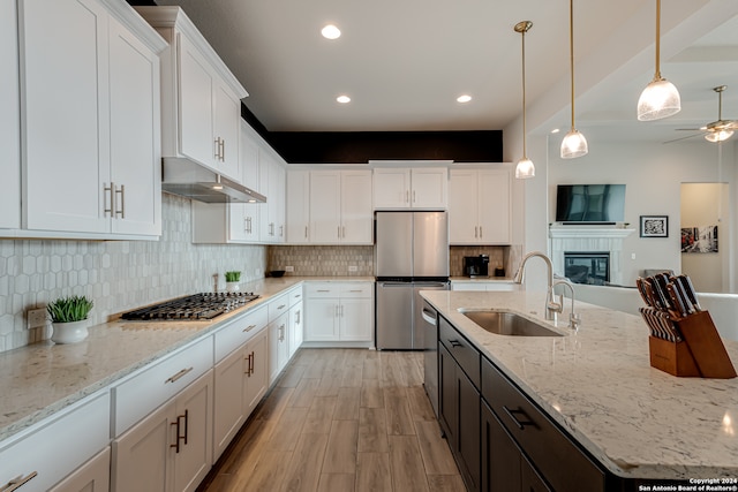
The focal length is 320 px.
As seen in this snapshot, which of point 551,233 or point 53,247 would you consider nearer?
point 53,247

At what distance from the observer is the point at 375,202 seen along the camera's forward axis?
431 cm

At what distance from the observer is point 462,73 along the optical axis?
3.06 metres

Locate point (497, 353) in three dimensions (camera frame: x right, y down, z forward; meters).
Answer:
(0.49, 0.41, 1.22)

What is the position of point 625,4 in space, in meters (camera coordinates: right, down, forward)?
(1.70, -1.61, 2.14)

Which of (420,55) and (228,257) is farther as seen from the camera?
(228,257)

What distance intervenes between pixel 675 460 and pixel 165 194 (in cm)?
278

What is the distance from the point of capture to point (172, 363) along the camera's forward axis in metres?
1.39

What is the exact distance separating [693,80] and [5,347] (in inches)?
214

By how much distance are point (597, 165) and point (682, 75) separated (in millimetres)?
2740

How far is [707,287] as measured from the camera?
5871 millimetres

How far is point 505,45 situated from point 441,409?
2.87 metres

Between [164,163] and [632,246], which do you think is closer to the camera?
[164,163]

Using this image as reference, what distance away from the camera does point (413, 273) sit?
416 centimetres

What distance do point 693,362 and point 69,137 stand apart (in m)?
2.22

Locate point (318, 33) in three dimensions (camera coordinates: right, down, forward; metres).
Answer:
(-0.39, -1.63, 2.48)

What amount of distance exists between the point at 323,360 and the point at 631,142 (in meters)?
6.26

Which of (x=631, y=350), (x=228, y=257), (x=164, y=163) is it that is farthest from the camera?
(x=228, y=257)

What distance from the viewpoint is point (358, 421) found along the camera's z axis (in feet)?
8.08

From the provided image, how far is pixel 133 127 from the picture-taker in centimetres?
153

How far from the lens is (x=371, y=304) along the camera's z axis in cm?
419

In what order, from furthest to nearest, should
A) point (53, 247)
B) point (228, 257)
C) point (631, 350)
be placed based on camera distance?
1. point (228, 257)
2. point (53, 247)
3. point (631, 350)

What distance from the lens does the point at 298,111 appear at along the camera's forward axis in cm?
393
